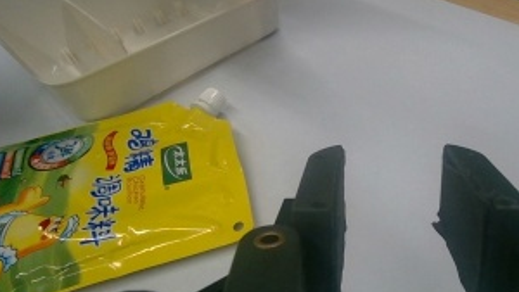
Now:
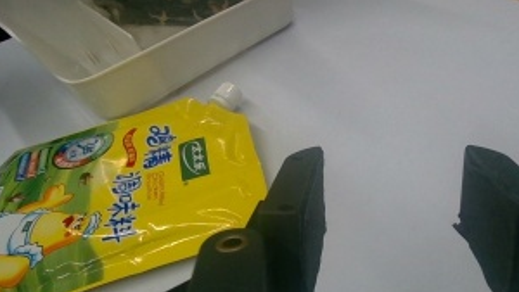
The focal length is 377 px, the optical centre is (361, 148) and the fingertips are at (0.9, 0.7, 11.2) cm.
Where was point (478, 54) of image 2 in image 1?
[457, 68]
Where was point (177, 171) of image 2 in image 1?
[158, 176]
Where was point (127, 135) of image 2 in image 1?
[107, 138]
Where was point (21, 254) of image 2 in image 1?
out of view
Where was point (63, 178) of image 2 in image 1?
[39, 180]
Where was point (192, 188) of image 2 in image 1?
[173, 193]
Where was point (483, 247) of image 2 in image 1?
[458, 245]
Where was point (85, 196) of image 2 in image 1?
[63, 198]
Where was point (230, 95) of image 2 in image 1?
[214, 101]
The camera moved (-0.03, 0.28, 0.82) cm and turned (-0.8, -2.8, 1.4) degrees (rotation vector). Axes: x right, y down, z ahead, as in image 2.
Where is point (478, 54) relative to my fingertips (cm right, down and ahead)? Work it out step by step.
In image 1: (457, 68)
Lens distortion: small
With the camera's turn undone = (457, 68) rotated by (0.8, 2.8, -1.4) degrees = (475, 59)
Shift in y = 59 - 54 = 5 px, too small to triangulate
Estimated depth: about 33.7 cm
Right of the camera = (x - centre x) * depth / focal length = (478 - 361) * 33.7 / 377 = 10.5 cm
Down from the camera = (y - centre y) * depth / focal length = (54 - 148) * 33.7 / 377 = -8.4 cm
From the fingertips = (right, down, depth) - fingertips = (10.5, -8.4, 33.7) - (0.9, 0.7, 11.2) = (9.6, -9.1, 22.5) cm
Between the fingers? no
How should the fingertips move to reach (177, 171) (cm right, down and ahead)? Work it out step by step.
In image 1: (158, 176)
Lens distortion: small
With the camera's turn undone = (158, 176) rotated by (0.8, 2.8, -1.4) degrees = (182, 175)
Shift in x = 182 - 177 = 5 px, too small to triangulate
Estimated depth: about 26.1 cm
Right of the camera = (x - centre x) * depth / focal length = (177 - 361) * 26.1 / 377 = -12.7 cm
Down from the camera = (y - centre y) * depth / focal length = (171 - 148) * 26.1 / 377 = 1.6 cm
From the fingertips = (right, down, depth) - fingertips = (-12.7, 1.6, 26.1) - (0.9, 0.7, 11.2) = (-13.6, 0.9, 14.9) cm
Between the fingers? no
